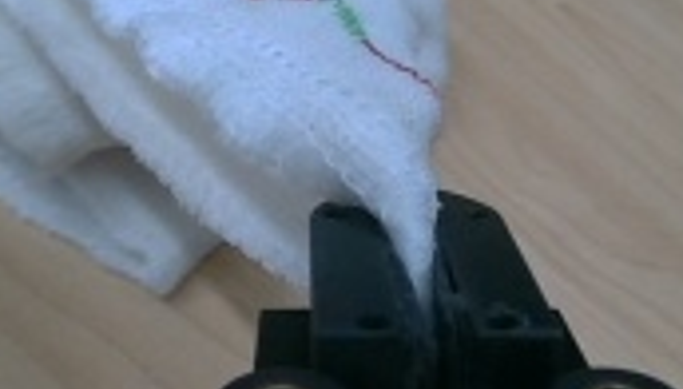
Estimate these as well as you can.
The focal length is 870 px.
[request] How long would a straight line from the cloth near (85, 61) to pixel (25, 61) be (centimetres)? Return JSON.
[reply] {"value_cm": 1.7}
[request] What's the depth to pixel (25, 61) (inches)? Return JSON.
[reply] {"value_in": 6.7}
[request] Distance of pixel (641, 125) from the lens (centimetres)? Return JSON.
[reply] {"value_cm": 26.0}
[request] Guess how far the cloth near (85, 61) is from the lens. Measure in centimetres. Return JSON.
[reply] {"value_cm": 16.2}
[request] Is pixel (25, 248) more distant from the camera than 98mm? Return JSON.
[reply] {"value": true}
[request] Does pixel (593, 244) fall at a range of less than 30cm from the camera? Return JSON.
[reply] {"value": true}
